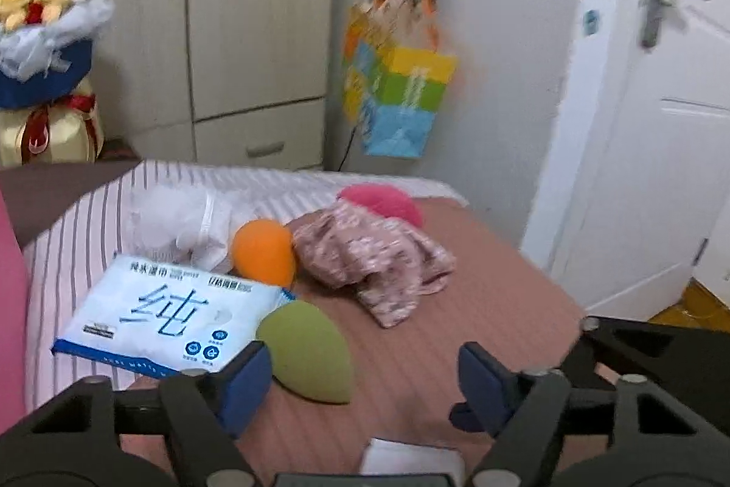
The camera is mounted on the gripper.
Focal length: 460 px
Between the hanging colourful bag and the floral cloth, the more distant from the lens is the hanging colourful bag.
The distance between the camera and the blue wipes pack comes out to 8.9 inches.
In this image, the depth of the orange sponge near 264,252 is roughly 10.3 inches.
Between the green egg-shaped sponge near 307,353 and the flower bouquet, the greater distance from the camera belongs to the flower bouquet.
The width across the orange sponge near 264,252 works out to 1.6 inches.
